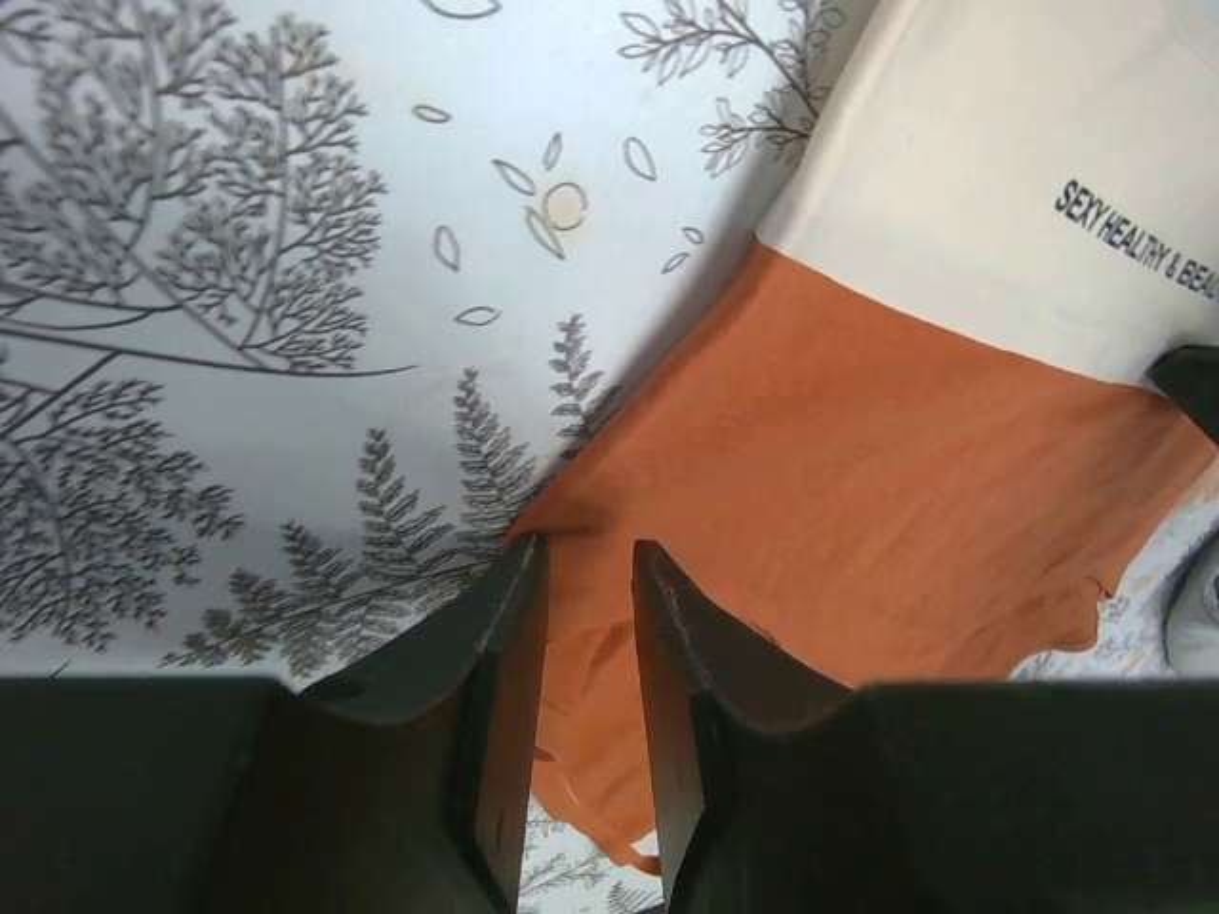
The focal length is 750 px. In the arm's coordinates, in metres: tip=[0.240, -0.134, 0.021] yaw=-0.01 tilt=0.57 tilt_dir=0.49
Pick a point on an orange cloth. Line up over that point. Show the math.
Orange cloth: pixel (917, 499)
Going straight down, the gripper lands at: (575, 539)
Error right in the image ≈ 0.109 m
Error up in the image ≈ -0.031 m (measured in the arm's xy plane; from this camera angle, the point appears above the landing spot)
Image right, in the arm's axes = (cos(yaw), sin(yaw)) = (cos(-0.01), sin(-0.01)) = (1.000, -0.010)
Image up, in the arm's axes = (-sin(yaw), cos(yaw)) = (0.010, 1.000)
Move = error right * image right + error up * image up = 0.109 * (1.000, -0.010) + (-0.031) * (0.010, 1.000) = (0.109, -0.032) m
Target = tip + move = (0.240, -0.134) + (0.109, -0.032) = (0.349, -0.166) m
Distance to move = sqrt(0.109^2 + (-0.032)^2) = 0.114 m
Lined up before moving (within 0.02 m)? 0.114 >= 0.02, so no
